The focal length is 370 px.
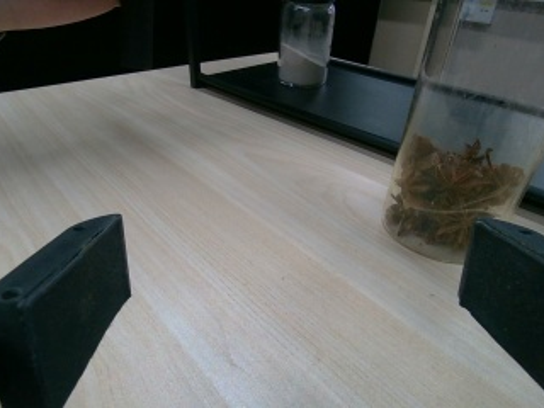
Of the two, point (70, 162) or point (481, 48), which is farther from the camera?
point (70, 162)

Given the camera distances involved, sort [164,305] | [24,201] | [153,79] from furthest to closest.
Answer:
1. [153,79]
2. [24,201]
3. [164,305]

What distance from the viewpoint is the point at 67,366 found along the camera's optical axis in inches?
2.61

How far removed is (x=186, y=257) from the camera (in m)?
0.19

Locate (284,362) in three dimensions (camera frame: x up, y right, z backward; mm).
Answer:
(-62, 5, -145)

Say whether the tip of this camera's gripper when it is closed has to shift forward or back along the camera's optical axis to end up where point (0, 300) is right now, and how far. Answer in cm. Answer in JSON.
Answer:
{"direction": "back", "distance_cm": 5.7}

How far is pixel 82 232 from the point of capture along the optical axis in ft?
0.26

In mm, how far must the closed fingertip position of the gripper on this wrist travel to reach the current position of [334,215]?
124

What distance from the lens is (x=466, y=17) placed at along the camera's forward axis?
153mm

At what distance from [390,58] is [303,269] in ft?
5.94

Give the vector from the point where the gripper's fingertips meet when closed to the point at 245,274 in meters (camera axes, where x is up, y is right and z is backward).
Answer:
(-0.029, -0.018, -0.072)

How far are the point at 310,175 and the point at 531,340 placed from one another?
0.20m

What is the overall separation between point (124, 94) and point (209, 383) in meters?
0.36

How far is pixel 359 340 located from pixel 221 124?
9.77 inches

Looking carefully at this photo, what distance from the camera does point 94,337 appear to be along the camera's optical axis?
0.08 m

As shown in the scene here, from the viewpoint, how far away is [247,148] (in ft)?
1.00

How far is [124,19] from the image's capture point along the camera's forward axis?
0.876 feet

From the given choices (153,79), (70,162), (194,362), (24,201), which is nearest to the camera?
(194,362)

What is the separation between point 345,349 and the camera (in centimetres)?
15.2

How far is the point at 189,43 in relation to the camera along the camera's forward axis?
1.361 ft

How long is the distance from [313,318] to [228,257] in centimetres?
5.6

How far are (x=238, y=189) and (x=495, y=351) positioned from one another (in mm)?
166

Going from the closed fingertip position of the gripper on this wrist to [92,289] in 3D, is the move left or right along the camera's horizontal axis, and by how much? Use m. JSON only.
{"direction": "left", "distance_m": 0.042}

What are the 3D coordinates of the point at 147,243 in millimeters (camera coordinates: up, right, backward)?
(-22, -69, -200)

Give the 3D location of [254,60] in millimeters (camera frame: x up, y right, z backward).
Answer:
(219, -28, -562)

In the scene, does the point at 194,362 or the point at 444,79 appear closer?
the point at 194,362

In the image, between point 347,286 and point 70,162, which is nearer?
point 347,286
